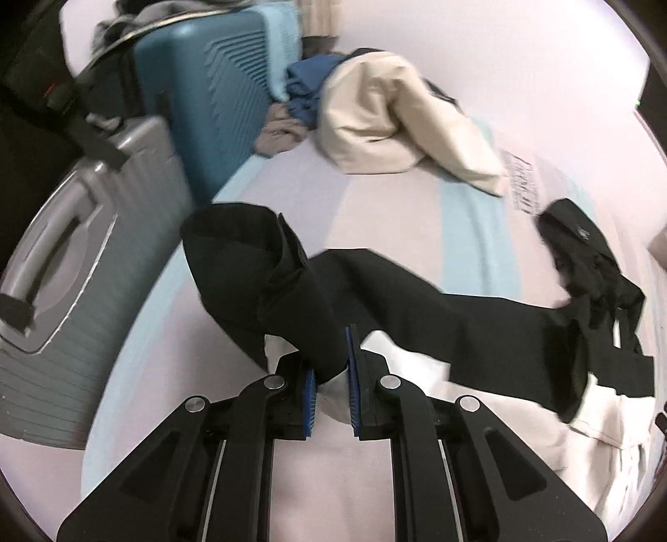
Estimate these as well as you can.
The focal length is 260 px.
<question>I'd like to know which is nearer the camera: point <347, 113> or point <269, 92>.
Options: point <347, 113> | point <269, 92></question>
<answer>point <347, 113></answer>
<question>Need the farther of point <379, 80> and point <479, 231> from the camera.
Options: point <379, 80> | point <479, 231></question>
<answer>point <479, 231></answer>
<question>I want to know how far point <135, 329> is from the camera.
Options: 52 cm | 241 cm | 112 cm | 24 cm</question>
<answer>24 cm</answer>
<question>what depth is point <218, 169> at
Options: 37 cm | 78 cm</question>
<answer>37 cm</answer>
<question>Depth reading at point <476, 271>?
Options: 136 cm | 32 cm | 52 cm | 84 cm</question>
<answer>32 cm</answer>
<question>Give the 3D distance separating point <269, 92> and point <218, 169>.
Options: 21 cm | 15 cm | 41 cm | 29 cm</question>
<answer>21 cm</answer>
